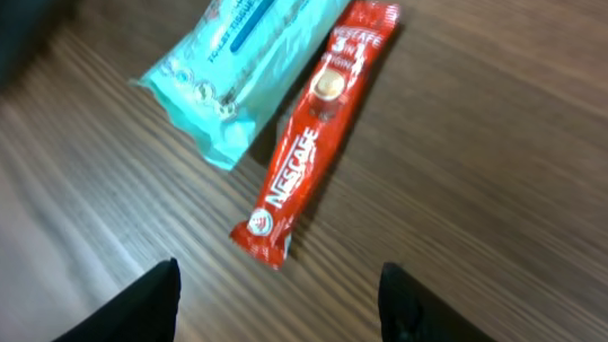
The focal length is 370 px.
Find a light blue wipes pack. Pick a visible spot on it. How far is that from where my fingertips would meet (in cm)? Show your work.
Where the fingertips would meet: pixel (277, 279), depth ≈ 9.5 cm
Light blue wipes pack: pixel (220, 81), depth ≈ 19.6 cm
Forward = object depth − fingertip depth = 19.6 − 9.5 = 10.1 cm
Right of the fingertips ≈ -3.1 cm
Down from the fingertips ≈ -6.8 cm
Straight-line distance = √(forward² + right² + down²) = √(10.1² + (-3.1)² + (-6.8)²) = 12.6 cm
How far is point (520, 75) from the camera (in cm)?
18.1
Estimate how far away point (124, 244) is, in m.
0.235
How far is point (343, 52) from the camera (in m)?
0.200
